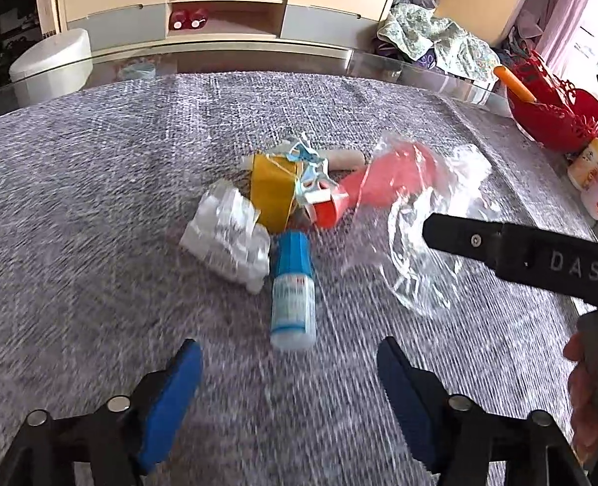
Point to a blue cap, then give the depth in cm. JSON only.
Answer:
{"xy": [294, 256], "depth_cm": 14.5}

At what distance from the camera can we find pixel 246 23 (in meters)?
1.200

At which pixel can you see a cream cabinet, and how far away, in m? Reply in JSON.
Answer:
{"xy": [227, 8], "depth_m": 1.164}

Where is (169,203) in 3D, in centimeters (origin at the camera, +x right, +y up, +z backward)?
(-7.4, 2.3, -16.4)

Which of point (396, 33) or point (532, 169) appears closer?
point (532, 169)

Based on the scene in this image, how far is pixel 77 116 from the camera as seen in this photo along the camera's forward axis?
0.196 meters

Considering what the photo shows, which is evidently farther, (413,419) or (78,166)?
(78,166)

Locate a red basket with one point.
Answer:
(554, 114)

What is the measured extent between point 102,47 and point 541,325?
157.7cm

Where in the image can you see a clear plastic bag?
(424,262)

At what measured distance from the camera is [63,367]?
0.334 ft

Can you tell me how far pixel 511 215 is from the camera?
237 mm

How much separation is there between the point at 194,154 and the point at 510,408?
26.1cm

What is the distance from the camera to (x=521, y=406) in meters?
0.134

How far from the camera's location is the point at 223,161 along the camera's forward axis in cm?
19.3

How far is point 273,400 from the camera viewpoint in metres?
0.119

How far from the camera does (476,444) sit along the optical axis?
5.2 centimetres

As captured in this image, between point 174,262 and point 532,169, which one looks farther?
point 532,169

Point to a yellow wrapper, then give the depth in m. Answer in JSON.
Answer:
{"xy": [273, 190], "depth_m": 0.143}

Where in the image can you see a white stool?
(51, 61)

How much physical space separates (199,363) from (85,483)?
0.083m

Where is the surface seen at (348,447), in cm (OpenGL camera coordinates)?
(2.3, -9.0, -11.2)

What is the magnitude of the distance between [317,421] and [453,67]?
5.550 feet
